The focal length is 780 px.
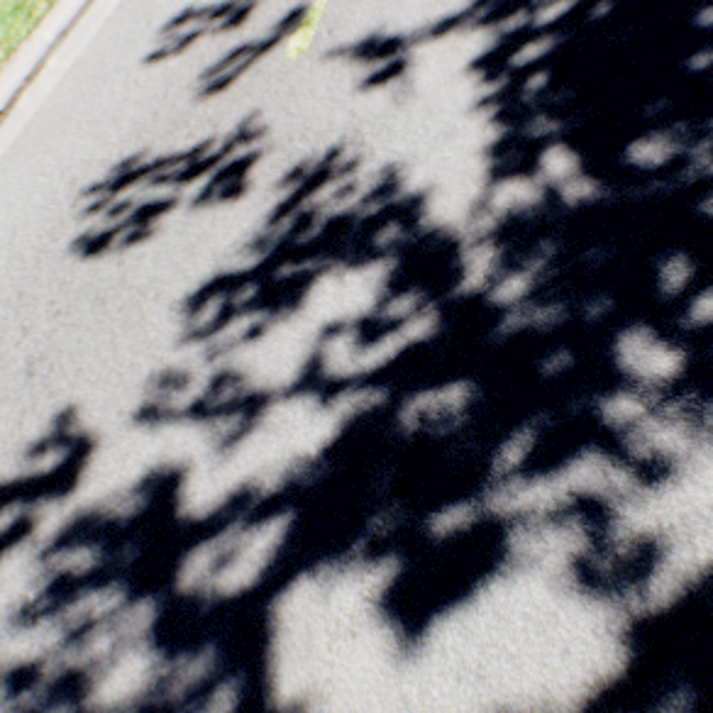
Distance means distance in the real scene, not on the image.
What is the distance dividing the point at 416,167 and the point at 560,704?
8.88 feet

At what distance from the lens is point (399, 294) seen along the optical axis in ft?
12.5

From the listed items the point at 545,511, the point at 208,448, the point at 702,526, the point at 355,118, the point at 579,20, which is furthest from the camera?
the point at 355,118

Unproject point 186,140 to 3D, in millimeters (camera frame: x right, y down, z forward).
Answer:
(-1053, -1401, 5192)

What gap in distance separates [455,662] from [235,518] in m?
1.21

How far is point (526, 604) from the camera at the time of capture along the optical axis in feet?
9.45

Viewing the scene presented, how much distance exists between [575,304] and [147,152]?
10.5ft

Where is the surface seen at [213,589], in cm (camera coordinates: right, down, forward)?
(-57, 97, 351)

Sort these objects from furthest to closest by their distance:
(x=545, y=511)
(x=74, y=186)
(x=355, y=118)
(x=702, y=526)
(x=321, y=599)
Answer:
(x=74, y=186) > (x=355, y=118) > (x=321, y=599) > (x=545, y=511) > (x=702, y=526)

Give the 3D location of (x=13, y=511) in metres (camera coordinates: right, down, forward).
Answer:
(-1.64, 0.75, 4.24)

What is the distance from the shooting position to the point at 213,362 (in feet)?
13.6

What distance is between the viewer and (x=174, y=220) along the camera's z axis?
483cm

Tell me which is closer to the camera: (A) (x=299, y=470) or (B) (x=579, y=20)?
(A) (x=299, y=470)

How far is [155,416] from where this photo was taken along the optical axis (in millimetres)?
4132

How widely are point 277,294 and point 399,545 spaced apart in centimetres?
157

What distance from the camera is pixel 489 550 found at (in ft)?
9.96

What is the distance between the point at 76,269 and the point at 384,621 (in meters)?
3.00

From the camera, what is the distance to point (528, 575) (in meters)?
2.92

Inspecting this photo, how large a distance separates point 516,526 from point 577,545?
253mm

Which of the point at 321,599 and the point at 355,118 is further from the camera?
the point at 355,118

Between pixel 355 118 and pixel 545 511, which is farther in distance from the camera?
pixel 355 118

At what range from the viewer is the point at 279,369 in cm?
393

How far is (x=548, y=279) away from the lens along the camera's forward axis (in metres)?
3.48
